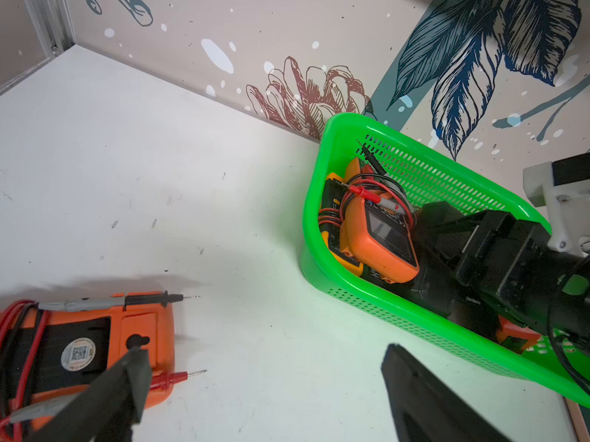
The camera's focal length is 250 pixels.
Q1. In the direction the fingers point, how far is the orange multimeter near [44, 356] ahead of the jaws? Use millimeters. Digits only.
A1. 49

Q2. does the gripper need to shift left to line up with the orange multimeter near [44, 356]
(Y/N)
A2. Y.

